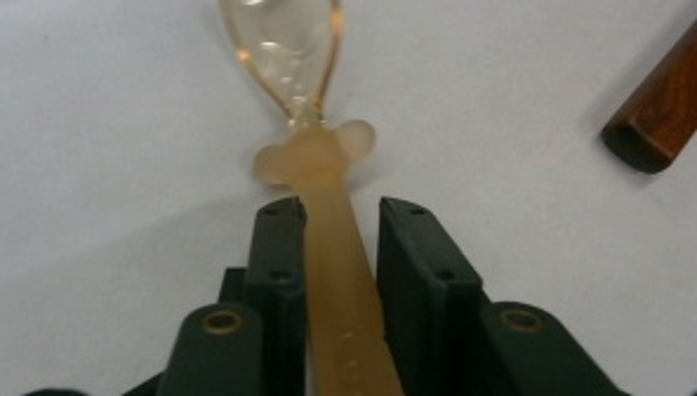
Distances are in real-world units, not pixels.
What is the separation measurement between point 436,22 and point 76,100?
0.299 ft

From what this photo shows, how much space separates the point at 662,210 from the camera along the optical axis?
133 millimetres

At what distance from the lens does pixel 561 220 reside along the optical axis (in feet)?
0.418

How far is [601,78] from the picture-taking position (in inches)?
5.52

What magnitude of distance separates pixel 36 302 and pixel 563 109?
0.132m

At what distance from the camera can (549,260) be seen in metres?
0.124

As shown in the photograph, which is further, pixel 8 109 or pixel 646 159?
pixel 646 159

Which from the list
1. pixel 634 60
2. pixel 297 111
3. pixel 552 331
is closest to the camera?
pixel 552 331

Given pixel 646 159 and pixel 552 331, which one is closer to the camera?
pixel 552 331

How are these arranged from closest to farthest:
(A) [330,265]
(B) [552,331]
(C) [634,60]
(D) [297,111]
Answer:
(B) [552,331] → (A) [330,265] → (D) [297,111] → (C) [634,60]

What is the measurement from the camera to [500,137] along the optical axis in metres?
0.130

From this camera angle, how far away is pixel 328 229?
0.095 m

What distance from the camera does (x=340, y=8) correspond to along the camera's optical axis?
0.131 metres

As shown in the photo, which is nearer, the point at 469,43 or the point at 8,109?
the point at 8,109

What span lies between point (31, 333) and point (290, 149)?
65mm

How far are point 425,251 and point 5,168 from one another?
9.2 centimetres

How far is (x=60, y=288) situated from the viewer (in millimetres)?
101

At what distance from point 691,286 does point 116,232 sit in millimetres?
134

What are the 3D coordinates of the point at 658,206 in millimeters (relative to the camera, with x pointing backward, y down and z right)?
(-133, 2, 76)

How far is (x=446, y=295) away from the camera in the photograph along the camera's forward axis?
7.1 centimetres

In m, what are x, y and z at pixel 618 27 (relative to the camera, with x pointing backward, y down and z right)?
(-0.146, -0.046, 0.072)

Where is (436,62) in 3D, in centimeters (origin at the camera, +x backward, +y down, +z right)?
(-13.2, -3.4, 2.2)

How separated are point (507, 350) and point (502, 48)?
0.095m
